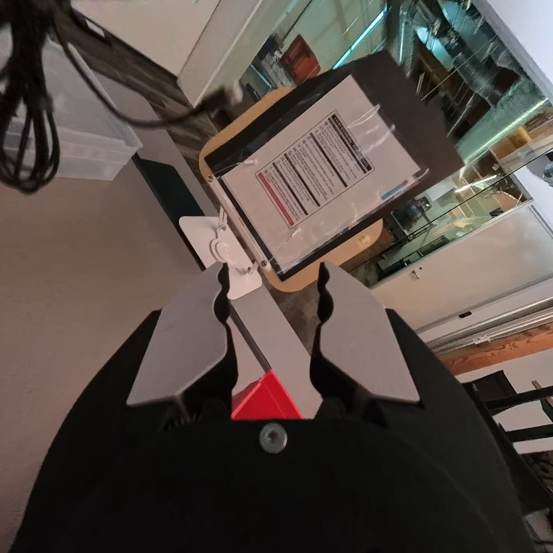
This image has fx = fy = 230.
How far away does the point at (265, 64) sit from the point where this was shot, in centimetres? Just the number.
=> 292
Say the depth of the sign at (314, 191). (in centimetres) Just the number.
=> 43
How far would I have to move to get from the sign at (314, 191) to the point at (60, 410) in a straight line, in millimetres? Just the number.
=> 456
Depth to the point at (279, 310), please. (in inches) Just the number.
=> 25
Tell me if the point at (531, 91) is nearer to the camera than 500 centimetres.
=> Yes.
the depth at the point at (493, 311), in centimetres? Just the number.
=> 323
